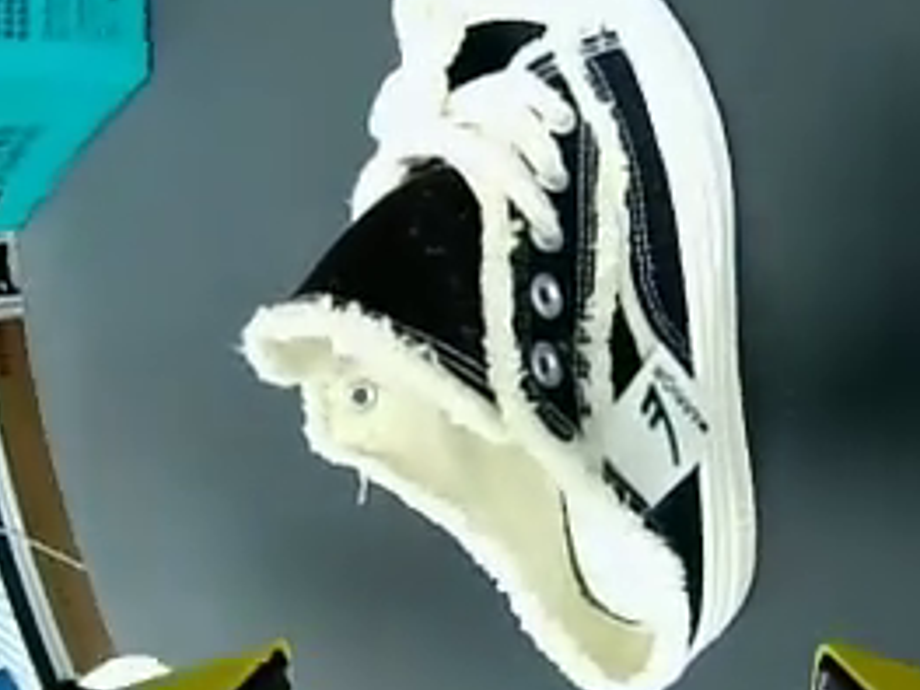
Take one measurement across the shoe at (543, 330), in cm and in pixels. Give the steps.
True span ~ 15.2 cm
Opposite edges: (397, 495), (721, 131)
Span in pixels = sqrt((721 - 397)**2 + (495 - 131)**2) = 487 px
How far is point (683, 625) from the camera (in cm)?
21.2
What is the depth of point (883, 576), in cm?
22.3
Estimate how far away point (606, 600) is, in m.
0.253
